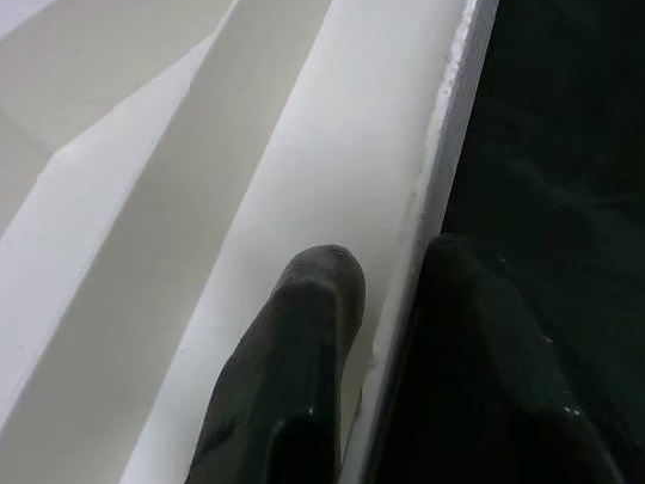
Q: What is the distance between the camera and the spot at x=588, y=126? Roughly is fine.
A: 0.13 m
Q: Between the spot at x=85, y=128 and the spot at x=504, y=164, which is nearer the lens?
A: the spot at x=504, y=164
Q: I'd like the distance from the camera to the spot at x=378, y=390. Roughly is fine.
A: 0.07 m
Q: Between the spot at x=498, y=316 and the spot at x=195, y=319, which is further from where the shot was taken?
A: the spot at x=195, y=319
Q: What's the camera's distance to the spot at x=335, y=194? Roughly is fine.
A: 0.14 m
Q: How far apart, point to point, are the spot at x=85, y=128 and the spot at x=504, y=164? Roughly is fine.
A: 0.16 m
